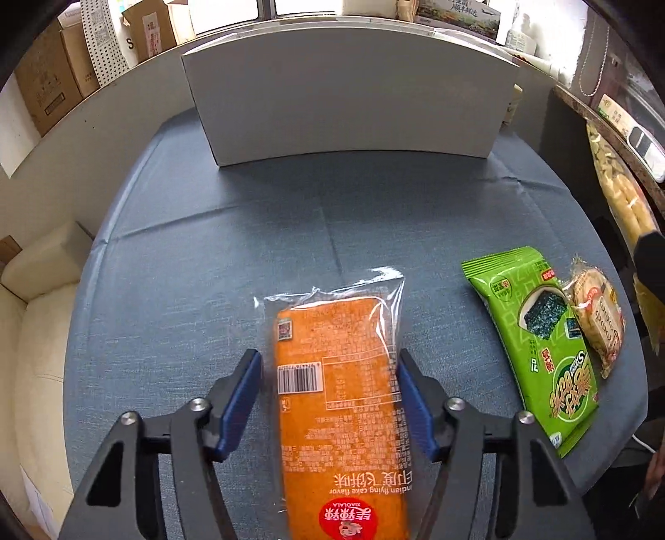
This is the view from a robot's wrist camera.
Can you estimate how far the surface at (387, 378) is from the surface at (120, 391)? Use a full sentence. The 3D distance between the surface at (120, 391) and the surface at (387, 378) comes to 0.166 metres.
Camera-to-surface at (391, 259) range? Use a full sentence. From the look of it, the surface at (391, 259) is 0.156 metres from the camera.
Length of the straight line joining the surface at (469, 407) and the surface at (486, 479)? Use a full sentence. Measured point to point, the surface at (469, 407) and the surface at (486, 479) are 0.079 metres apart.
